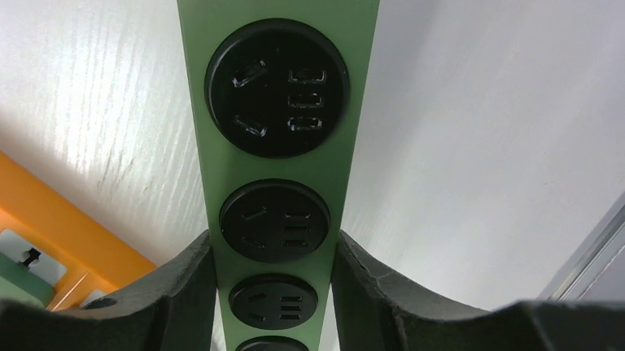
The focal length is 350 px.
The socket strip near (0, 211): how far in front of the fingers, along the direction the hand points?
1.3cm.
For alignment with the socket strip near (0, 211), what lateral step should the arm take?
Approximately 12.5cm left.
